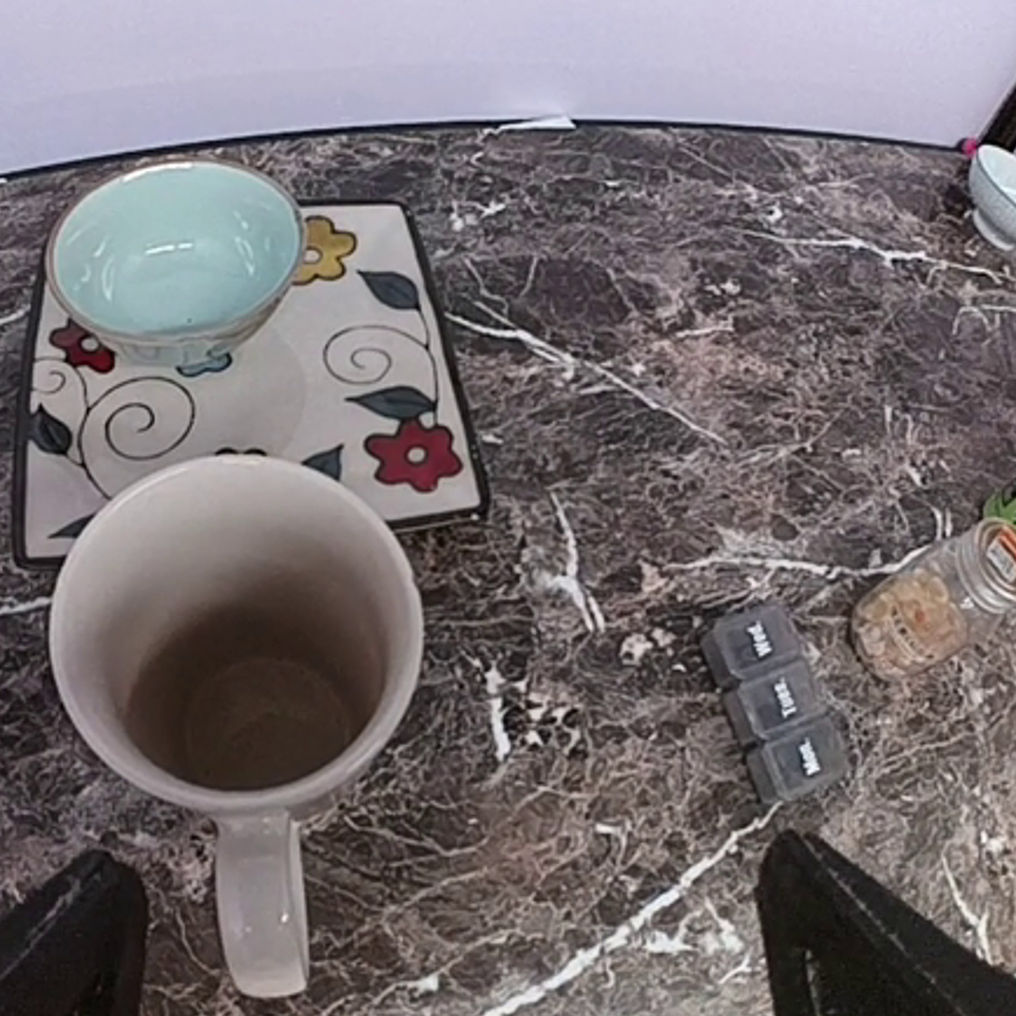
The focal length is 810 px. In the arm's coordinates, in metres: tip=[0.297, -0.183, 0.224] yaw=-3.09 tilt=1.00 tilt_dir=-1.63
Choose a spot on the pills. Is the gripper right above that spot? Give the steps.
Pills: pixel (907, 633)
Spot straight below the gripper: (363, 921)
Error right in the picture ≈ 0.240 m
Error up in the picture ≈ 0.104 m
Picture right, in the arm's axes = (cos(yaw), sin(yaw)) = (cos(-3.09), sin(-3.09)) = (-0.999, -0.052)
Picture up, in the arm's axes = (-sin(yaw), cos(yaw)) = (0.052, -0.999)
Move = error right × picture right + error up × picture up = 0.240 × (-0.999, -0.052) + 0.104 × (0.052, -0.999) = (-0.234, -0.116) m
New position = tip + move = (0.297, -0.183) + (-0.234, -0.116) = (0.063, -0.299) m
Distance to move = √((-0.234)² + (-0.116)²) = 0.261 m
Lined up (within 0.02 m)? 0.261 ≥ 0.02, so no
